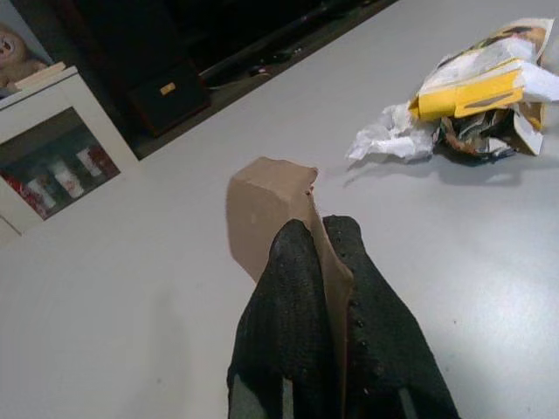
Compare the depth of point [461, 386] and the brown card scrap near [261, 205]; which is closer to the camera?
The brown card scrap near [261, 205] is nearer the lens.
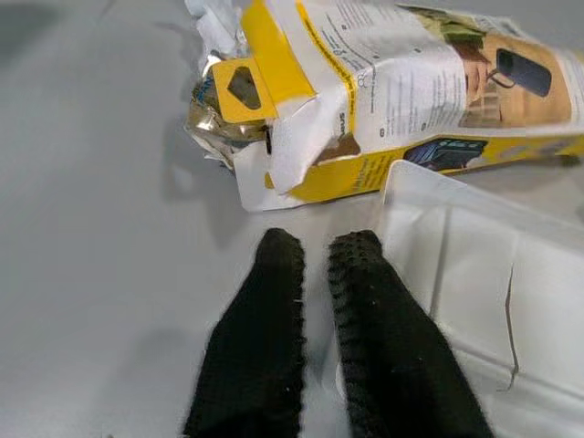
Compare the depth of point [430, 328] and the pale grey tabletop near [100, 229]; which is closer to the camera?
Point [430, 328] is nearer the lens.
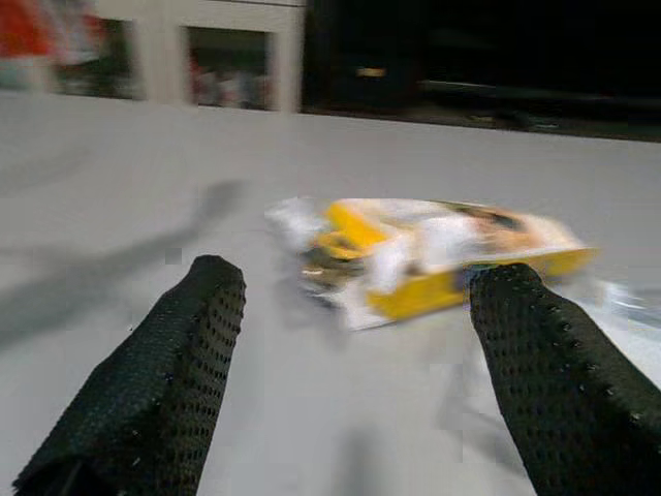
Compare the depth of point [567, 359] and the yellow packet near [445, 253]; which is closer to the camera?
Point [567, 359] is nearer the lens.
